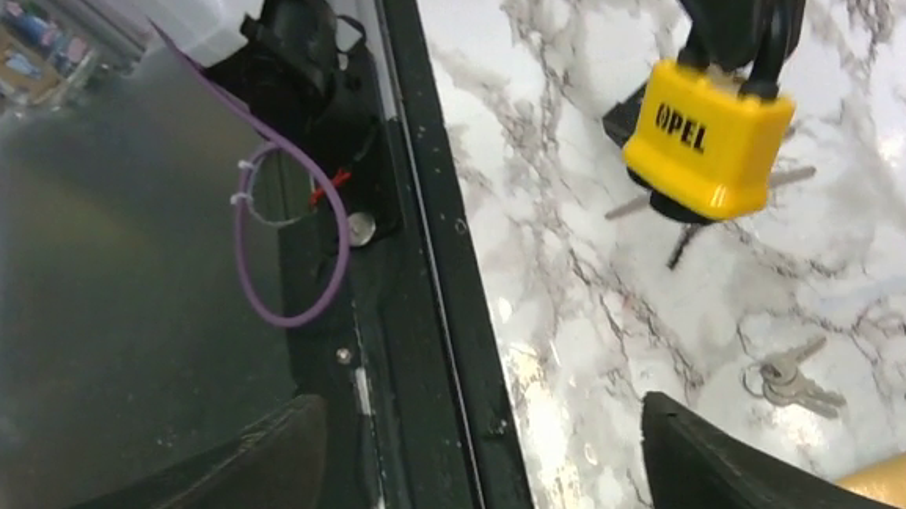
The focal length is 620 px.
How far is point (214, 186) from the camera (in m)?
0.567
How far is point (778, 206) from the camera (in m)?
0.378
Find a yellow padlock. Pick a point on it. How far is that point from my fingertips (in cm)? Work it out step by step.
Where the fingertips would meet: at (481, 408), depth ≈ 14.9 cm
Yellow padlock: at (702, 146), depth ≈ 17.8 cm
Ahead = object depth − fingertip depth = 17.8 − 14.9 = 2.9 cm
Right of the fingertips ≈ 6.3 cm
Down from the fingertips ≈ -7.2 cm
Distance = √(ahead² + right² + down²) = √(2.9² + 6.3² + (-7.2)²) = 10.0 cm
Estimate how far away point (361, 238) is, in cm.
47.5
